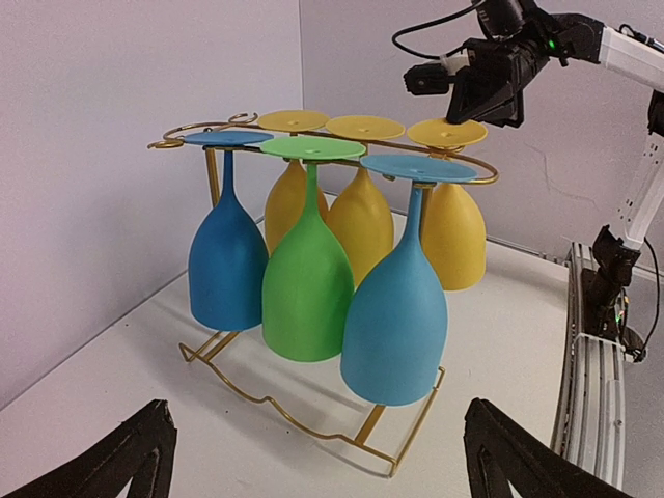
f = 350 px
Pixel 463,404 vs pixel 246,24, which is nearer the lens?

Looks like pixel 463,404.

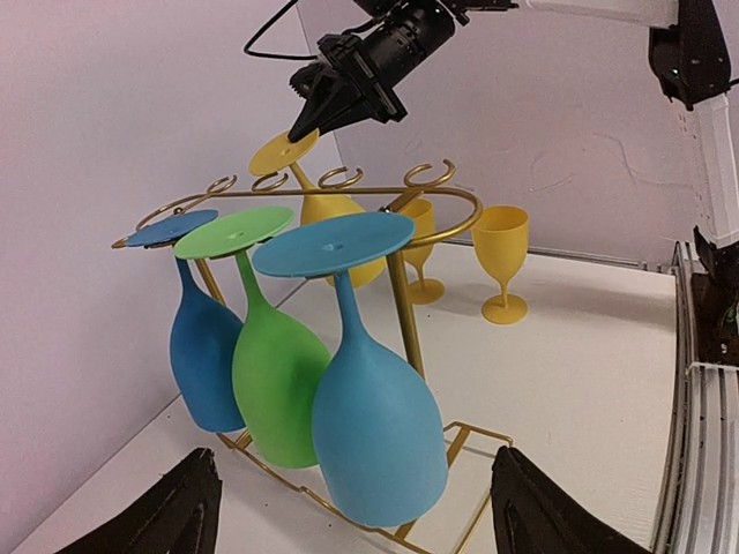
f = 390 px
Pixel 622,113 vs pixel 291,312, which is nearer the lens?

Looks like pixel 622,113.

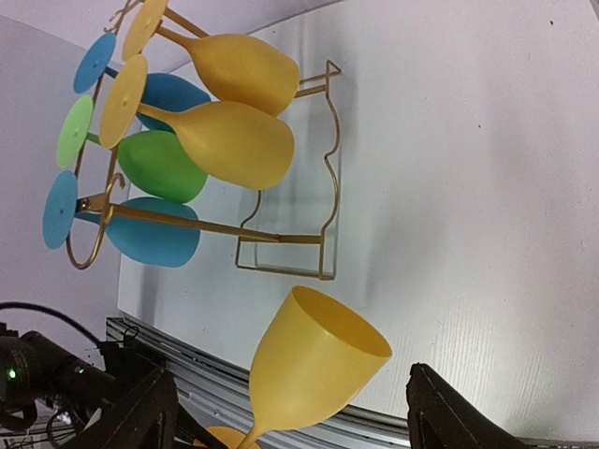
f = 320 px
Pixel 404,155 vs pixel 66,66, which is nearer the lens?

Looks like pixel 404,155.

